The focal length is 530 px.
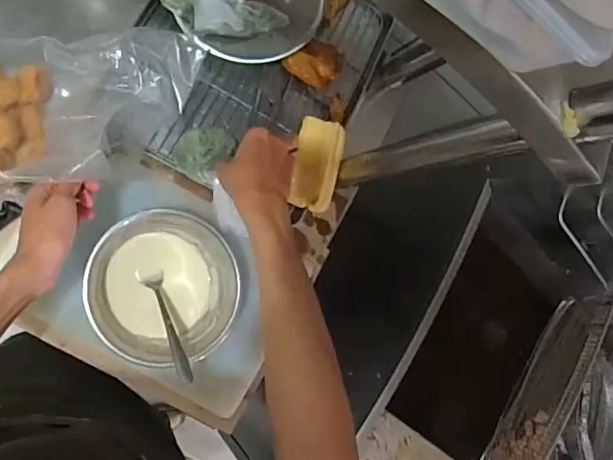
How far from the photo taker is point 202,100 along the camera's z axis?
662 mm

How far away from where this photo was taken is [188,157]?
0.58 meters

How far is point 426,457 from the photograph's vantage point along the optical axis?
0.85 metres

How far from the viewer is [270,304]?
18.67 inches

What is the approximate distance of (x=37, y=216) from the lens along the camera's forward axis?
1.432 ft

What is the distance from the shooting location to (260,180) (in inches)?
21.30

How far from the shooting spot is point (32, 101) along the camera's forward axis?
21.79 inches

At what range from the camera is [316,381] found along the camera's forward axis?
1.440 ft

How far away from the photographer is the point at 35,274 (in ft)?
1.38

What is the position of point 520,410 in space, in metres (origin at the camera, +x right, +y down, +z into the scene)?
(0.362, 0.254, 0.770)

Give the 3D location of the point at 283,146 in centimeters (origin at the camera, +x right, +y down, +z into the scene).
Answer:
(-2.2, -9.2, 58.4)
